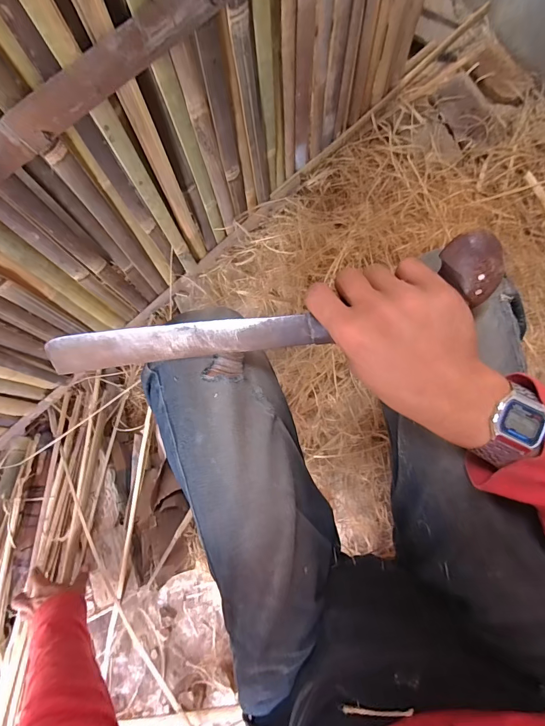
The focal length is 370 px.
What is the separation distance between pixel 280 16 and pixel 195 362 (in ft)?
1.692

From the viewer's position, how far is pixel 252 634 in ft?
1.206

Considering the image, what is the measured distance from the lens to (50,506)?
73.3 cm

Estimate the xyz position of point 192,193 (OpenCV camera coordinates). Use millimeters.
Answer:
(-141, -297, 650)

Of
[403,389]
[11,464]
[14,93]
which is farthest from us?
[11,464]

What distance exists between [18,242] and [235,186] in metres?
0.391

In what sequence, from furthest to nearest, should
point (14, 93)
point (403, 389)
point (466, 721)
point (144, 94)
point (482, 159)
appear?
point (482, 159) > point (144, 94) > point (14, 93) > point (466, 721) > point (403, 389)

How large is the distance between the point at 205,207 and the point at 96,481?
1.887 feet

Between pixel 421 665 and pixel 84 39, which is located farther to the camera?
pixel 84 39

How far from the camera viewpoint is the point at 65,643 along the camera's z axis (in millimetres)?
496

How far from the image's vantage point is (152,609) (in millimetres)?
720

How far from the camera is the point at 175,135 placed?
0.536 meters

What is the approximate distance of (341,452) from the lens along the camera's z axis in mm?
720

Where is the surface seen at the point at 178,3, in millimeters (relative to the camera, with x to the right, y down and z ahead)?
(-97, -374, 385)

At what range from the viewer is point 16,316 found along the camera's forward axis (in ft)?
1.850

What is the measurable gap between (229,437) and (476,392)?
210 mm

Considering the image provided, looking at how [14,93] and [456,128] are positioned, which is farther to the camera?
[456,128]

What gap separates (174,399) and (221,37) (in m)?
0.465

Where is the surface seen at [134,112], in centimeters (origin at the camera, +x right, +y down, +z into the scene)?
(-17.1, -31.0, 45.9)

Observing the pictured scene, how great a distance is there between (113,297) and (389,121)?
0.761 metres

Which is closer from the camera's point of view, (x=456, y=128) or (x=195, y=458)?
(x=195, y=458)

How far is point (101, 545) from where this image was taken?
68.5 centimetres

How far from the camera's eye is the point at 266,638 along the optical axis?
1.174ft
